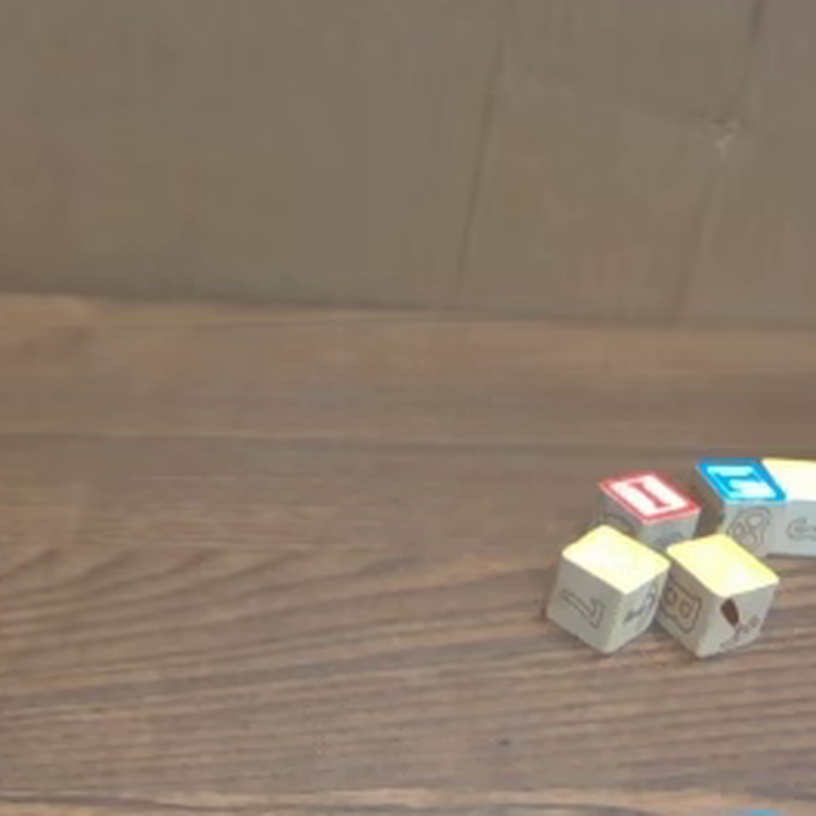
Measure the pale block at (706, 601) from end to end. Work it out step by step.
Real size ≈ 4.1 cm
Edge pixels: (677, 641), (744, 552)
Size in pixels = sqrt((744 - 677)^2 + (641 - 552)^2) = 111 px
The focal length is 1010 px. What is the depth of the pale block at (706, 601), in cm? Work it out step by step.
Depth = focal length * real size / size in pixels = 1010 * 4.1 / 111 = 37.3 cm
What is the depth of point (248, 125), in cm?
57.0
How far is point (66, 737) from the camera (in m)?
0.309
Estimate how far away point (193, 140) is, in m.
0.572
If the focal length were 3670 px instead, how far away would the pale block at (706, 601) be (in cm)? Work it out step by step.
Depth = focal length * real size / size in pixels = 3670 * 4.1 / 111 = 135.6 cm
